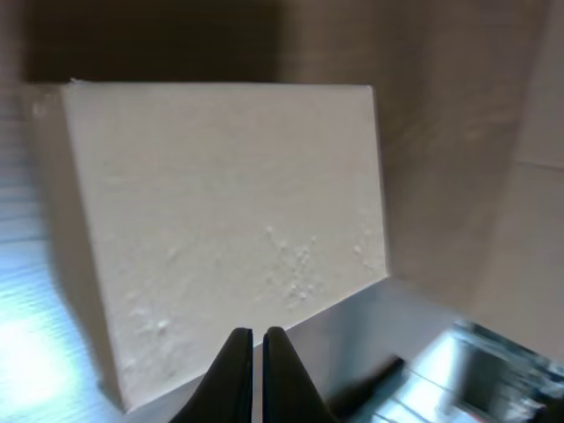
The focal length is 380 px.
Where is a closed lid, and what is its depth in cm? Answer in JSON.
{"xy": [220, 223], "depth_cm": 19.9}
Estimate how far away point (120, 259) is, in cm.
16.6
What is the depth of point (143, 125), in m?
0.16
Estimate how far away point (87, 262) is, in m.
0.17
